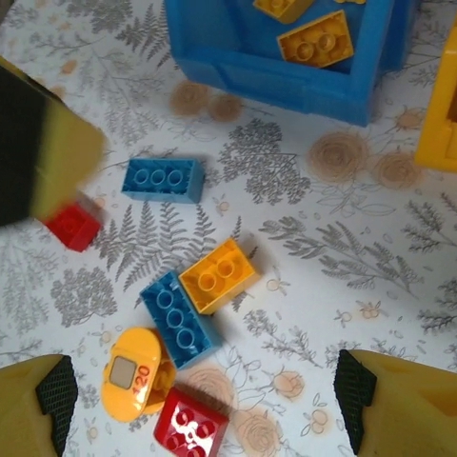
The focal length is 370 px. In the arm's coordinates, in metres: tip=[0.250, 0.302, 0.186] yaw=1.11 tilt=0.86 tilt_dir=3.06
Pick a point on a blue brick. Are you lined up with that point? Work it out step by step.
Blue brick: at (188, 332)
Going straight down, the gripper lands at: (307, 363)
Gap right in the image ≈ -0.077 m
Gap up in the image ≈ 0.022 m
Image right, in the arm's axes = (cos(yaw), sin(yaw)) = (cos(1.11), sin(1.11)) = (0.445, 0.896)
Image up, in the arm's axes = (-sin(yaw), cos(yaw)) = (-0.896, 0.445)
Move = gap right × image right + gap up × image up = -0.077 × (0.445, 0.896) + 0.022 × (-0.896, 0.445) = (-0.054, -0.059) m
Target = tip + move = (0.250, 0.302) + (-0.054, -0.059) = (0.196, 0.243) m
Distance to move = √((-0.054)² + (-0.059)²) = 0.080 m
Lined up (within 0.02 m)? 0.080 ≥ 0.02, so no
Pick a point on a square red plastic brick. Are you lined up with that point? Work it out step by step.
Square red plastic brick: at (71, 226)
Going straight down, the gripper lands at: (307, 363)
Gap right in the image ≈ -0.188 m
Gap up in the image ≈ 0.119 m
Image right, in the arm's axes = (cos(yaw), sin(yaw)) = (cos(1.11), sin(1.11)) = (0.445, 0.896)
Image up, in the arm's axes = (-sin(yaw), cos(yaw)) = (-0.896, 0.445)
Move = gap right × image right + gap up × image up = -0.188 × (0.445, 0.896) + 0.119 × (-0.896, 0.445) = (-0.190, -0.115) m
Target = tip + move = (0.250, 0.302) + (-0.190, -0.115) = (0.060, 0.187) m
Distance to move = √((-0.190)² + (-0.115)²) = 0.222 m
Lined up (within 0.02 m)? 0.222 ≥ 0.02, so no
